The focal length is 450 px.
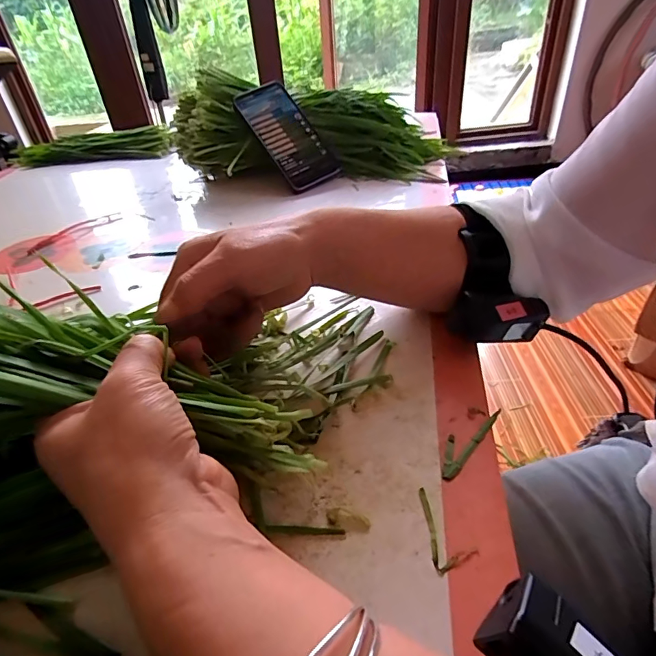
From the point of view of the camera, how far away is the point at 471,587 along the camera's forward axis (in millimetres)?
210

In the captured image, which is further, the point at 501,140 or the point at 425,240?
the point at 501,140

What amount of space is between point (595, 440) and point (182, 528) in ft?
1.339

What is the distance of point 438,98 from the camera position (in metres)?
2.082

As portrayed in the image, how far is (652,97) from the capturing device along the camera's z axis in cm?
26.4

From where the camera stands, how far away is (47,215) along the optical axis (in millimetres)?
742

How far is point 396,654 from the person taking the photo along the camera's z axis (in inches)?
5.34

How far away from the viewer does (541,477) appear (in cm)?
36.7

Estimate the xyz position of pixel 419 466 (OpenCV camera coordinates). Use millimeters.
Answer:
(53, 81, 263)

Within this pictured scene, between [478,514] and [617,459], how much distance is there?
20.3cm

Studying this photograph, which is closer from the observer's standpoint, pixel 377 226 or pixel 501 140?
pixel 377 226

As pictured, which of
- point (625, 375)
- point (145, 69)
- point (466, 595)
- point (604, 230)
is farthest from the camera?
point (145, 69)

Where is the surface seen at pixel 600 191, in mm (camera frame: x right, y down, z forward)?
(168, -84, 293)

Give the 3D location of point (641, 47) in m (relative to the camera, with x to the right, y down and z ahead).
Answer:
(1.284, -1.150, 1.976)

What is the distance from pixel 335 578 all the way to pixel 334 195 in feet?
1.597

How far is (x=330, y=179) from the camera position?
0.616 metres

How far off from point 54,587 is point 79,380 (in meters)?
0.105

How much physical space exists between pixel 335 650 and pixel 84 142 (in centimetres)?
93.3

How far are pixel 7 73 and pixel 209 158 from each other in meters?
1.742

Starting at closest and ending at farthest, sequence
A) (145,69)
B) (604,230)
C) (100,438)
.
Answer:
(100,438), (604,230), (145,69)

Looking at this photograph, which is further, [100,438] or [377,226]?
[377,226]

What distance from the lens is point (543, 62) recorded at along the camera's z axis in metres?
2.083

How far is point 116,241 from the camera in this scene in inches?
20.91
